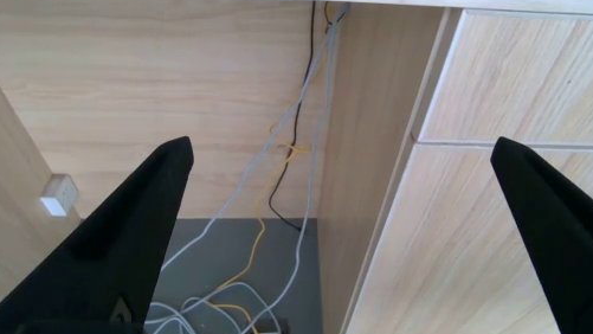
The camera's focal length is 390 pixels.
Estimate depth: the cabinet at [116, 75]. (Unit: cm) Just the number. 80.2
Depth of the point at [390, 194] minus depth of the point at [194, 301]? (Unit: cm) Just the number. -58.6
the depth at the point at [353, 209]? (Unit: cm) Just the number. 60.8
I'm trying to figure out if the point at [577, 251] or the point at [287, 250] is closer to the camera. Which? point at [577, 251]
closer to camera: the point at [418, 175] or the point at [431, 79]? point at [431, 79]
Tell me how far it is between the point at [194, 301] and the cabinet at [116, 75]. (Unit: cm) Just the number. 57.5
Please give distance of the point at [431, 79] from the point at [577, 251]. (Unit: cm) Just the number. 26.4
